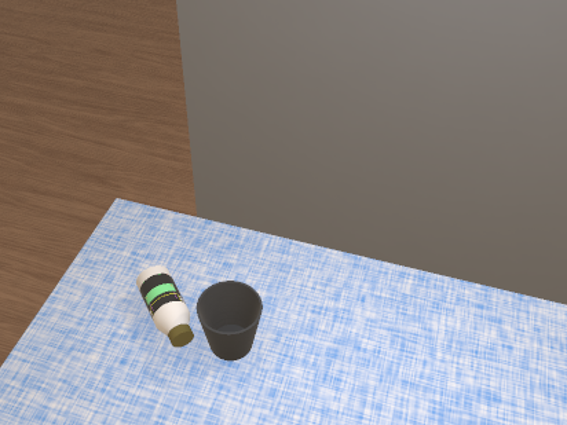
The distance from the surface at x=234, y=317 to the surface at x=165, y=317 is 3.5 in.
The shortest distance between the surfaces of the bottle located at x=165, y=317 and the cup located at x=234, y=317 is 0.6 in.
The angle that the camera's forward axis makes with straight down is 45 deg.
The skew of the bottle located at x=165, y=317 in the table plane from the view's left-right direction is 62 deg.
